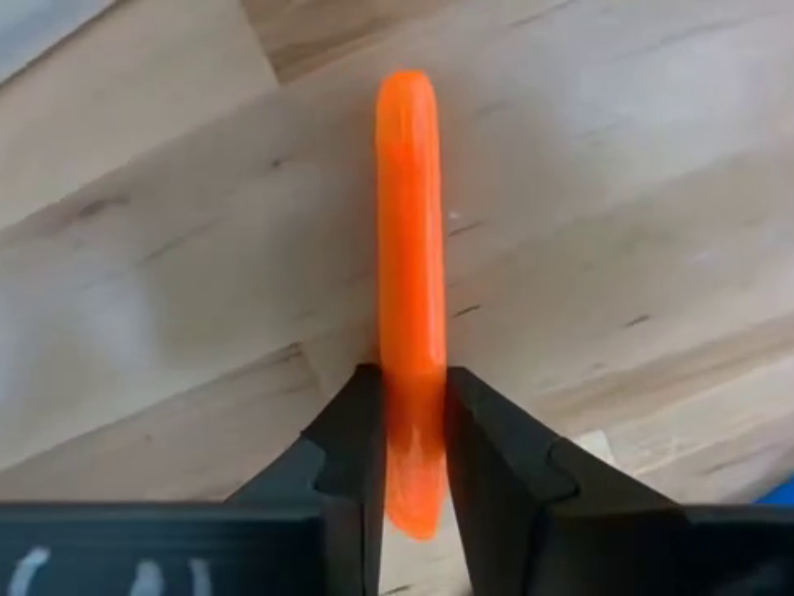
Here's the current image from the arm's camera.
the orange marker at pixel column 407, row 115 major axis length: 83 mm.
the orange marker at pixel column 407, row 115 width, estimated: 11 mm.
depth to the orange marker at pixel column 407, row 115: 83 mm.
